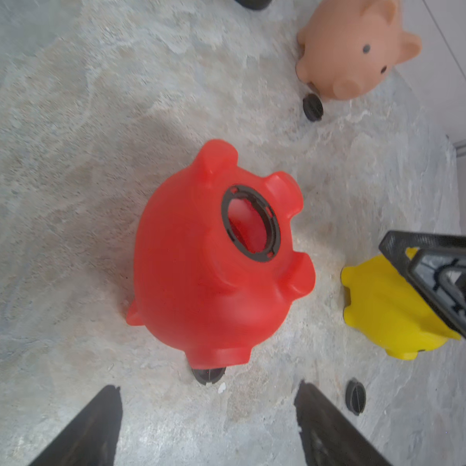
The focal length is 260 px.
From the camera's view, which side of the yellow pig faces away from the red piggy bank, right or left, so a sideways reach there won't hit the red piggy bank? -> right
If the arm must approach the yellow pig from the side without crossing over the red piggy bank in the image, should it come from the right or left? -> right
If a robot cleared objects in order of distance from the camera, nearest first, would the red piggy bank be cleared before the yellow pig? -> yes
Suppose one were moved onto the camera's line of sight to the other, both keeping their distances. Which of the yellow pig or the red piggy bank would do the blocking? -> the red piggy bank
